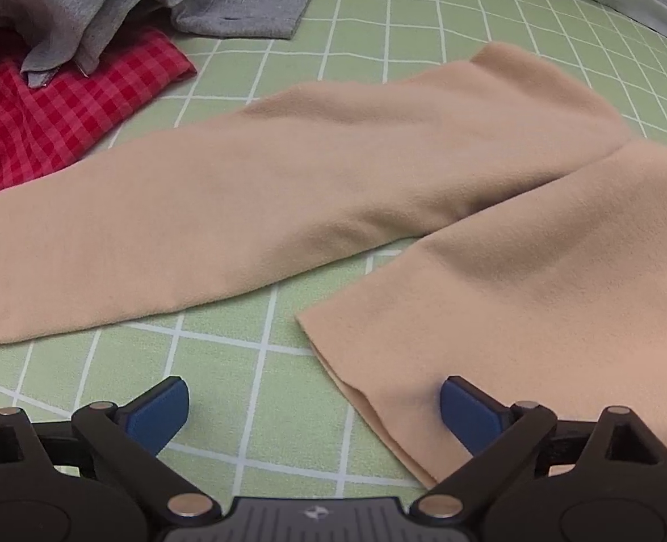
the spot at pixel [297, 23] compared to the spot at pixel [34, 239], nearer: The spot at pixel [34, 239]
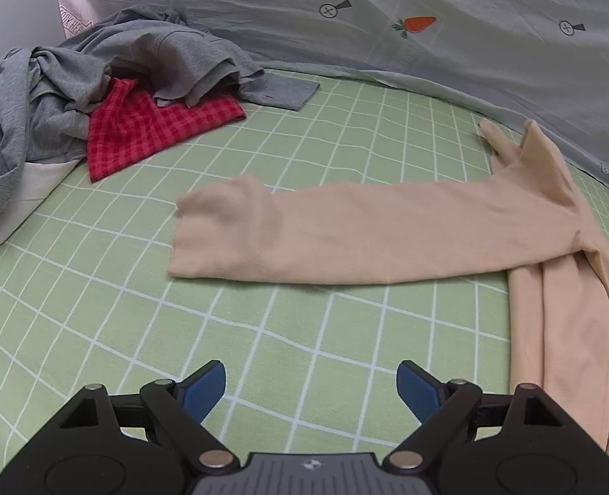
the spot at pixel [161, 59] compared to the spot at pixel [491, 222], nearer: The spot at pixel [491, 222]
